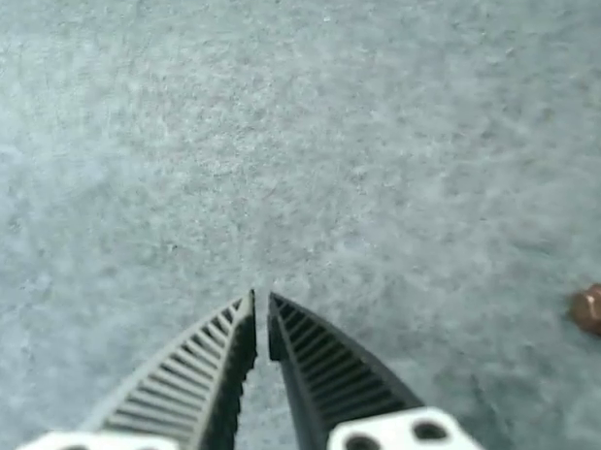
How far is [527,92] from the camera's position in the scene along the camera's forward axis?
0.22 meters

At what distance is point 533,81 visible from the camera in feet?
0.74

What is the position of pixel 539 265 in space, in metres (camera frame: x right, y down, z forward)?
(0.096, 0.016, 0.177)

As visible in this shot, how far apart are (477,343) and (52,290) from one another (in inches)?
7.32

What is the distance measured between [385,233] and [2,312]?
0.588ft

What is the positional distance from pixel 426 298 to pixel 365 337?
3.0cm

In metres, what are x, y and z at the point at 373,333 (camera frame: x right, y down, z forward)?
(0.029, 0.043, 0.172)

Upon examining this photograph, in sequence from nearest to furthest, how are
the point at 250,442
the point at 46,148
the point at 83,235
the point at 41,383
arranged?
the point at 250,442, the point at 41,383, the point at 83,235, the point at 46,148

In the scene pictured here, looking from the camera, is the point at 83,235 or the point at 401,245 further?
the point at 83,235

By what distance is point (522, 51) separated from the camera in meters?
0.24

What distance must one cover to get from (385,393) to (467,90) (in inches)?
7.55

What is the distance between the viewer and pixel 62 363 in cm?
18.5

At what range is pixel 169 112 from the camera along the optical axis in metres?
0.25

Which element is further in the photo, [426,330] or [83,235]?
[83,235]

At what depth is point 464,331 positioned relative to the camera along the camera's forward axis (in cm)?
16.8

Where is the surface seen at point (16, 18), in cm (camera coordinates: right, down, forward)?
(-21.3, -15.5, 33.0)

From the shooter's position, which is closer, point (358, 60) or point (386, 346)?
point (386, 346)

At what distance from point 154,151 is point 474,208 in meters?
0.17

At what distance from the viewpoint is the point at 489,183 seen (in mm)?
199

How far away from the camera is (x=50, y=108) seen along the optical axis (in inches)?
10.66

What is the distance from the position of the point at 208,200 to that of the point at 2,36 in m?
0.24

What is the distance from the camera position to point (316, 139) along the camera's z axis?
8.93 inches

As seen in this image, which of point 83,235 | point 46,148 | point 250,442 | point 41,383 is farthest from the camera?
point 46,148
